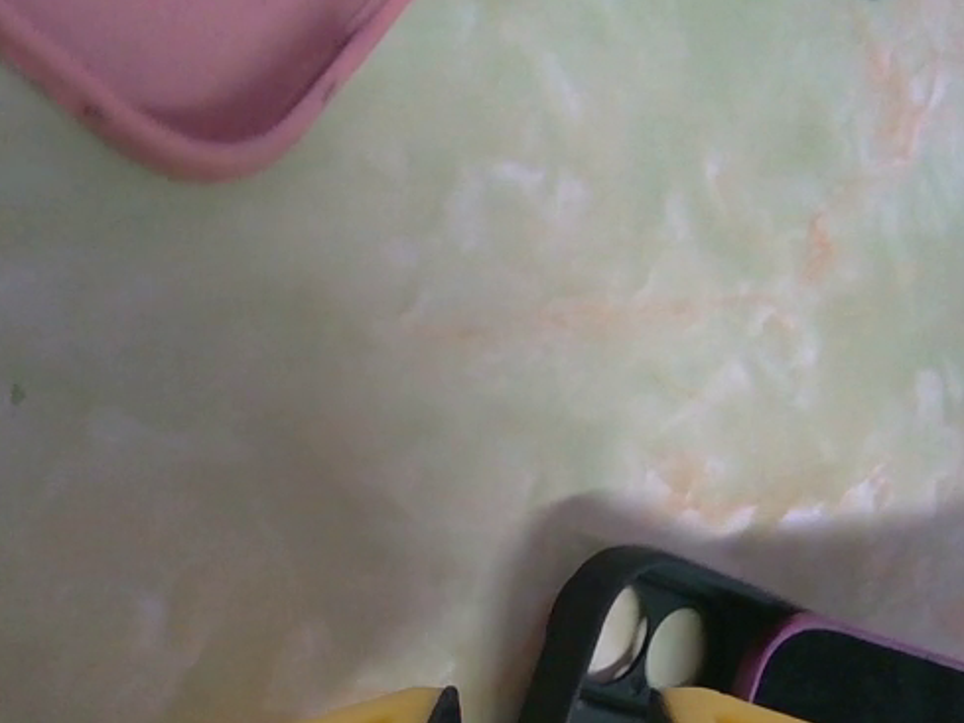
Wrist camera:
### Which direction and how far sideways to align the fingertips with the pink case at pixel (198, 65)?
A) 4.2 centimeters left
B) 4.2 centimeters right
A

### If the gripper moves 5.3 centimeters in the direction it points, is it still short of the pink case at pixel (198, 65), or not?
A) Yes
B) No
B

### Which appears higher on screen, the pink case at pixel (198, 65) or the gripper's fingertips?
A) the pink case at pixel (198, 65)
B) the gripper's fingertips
A

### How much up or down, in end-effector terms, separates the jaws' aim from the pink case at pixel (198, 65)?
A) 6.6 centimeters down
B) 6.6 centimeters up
B

